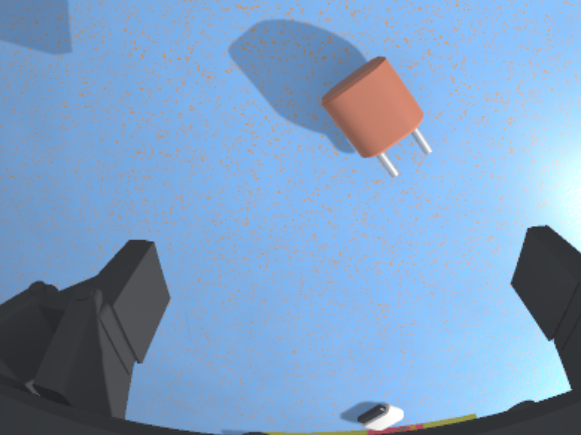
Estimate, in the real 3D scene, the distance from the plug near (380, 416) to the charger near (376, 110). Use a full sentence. Between the plug near (380, 416) and the charger near (376, 110), the distance is 250 millimetres.
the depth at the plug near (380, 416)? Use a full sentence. The range from the camera to the plug near (380, 416) is 263 millimetres.
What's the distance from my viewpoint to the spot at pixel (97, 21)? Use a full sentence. The spot at pixel (97, 21) is at a depth of 144 millimetres.
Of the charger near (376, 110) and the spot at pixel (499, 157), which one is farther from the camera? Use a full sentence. Of the spot at pixel (499, 157) and the charger near (376, 110), the more distant from the viewpoint is the spot at pixel (499, 157).
